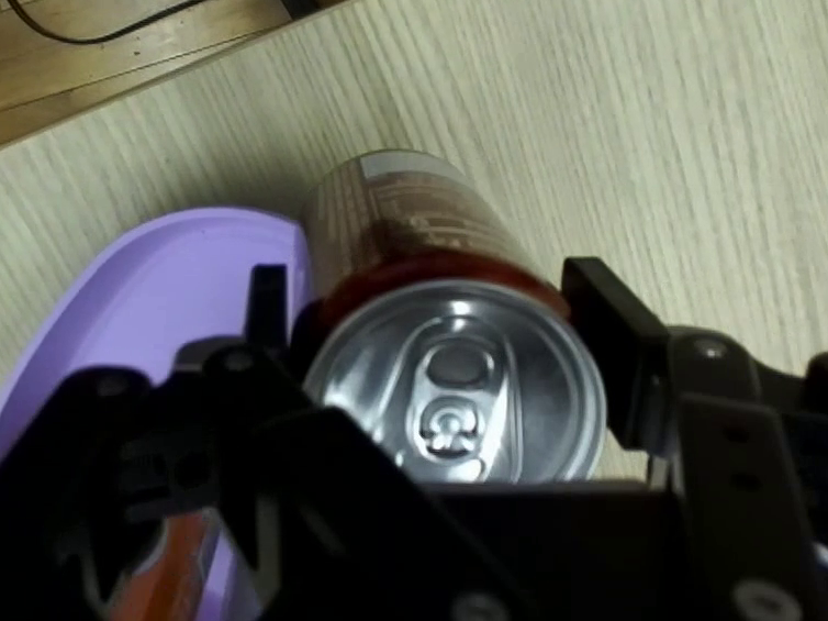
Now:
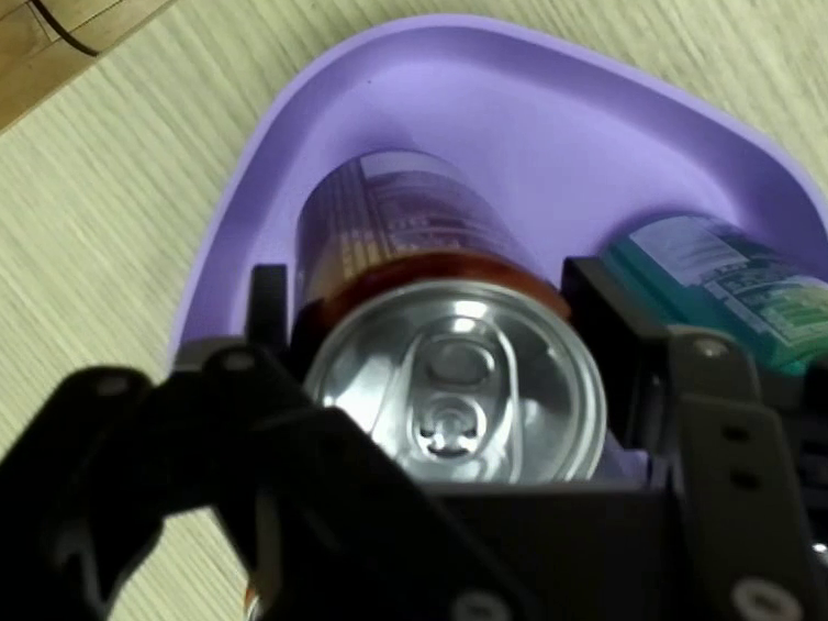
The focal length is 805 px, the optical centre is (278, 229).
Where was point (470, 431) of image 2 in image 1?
moved
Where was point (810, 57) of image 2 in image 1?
hidden
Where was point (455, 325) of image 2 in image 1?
moved
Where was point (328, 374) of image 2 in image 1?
moved
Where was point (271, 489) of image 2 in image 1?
on the gripper
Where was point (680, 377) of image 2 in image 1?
on the gripper
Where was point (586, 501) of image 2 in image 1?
on the gripper
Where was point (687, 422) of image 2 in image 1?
on the gripper
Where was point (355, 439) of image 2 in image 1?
on the gripper
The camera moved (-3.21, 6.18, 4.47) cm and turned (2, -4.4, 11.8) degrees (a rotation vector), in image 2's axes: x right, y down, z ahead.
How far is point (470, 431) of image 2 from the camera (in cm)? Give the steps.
Same point in image 1: it moved, so can't triangulate
Depth by eye ~ 14.0 cm
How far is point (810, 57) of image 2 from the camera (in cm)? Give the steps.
Same point in image 1: hidden, so can't triangulate
Depth by eye ~ 24.1 cm
